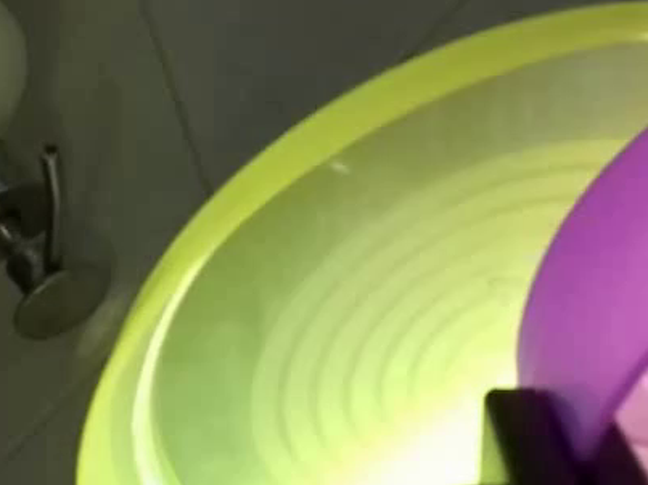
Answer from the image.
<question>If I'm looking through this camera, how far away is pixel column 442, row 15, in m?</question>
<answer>0.271 m</answer>
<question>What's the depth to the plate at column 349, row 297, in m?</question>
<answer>0.218 m</answer>
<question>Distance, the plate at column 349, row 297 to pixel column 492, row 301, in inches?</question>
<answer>1.2 in</answer>
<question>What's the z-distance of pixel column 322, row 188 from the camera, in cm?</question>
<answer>19.6 cm</answer>
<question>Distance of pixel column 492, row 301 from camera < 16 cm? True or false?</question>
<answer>False</answer>
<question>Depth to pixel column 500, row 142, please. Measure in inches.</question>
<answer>7.9 in</answer>
